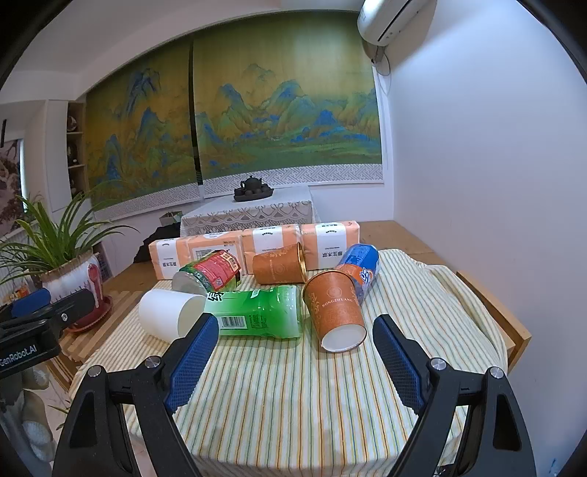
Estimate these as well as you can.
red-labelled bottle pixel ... <211, 273>
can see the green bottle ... YES
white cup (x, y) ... <171, 318>
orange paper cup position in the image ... <336, 310>
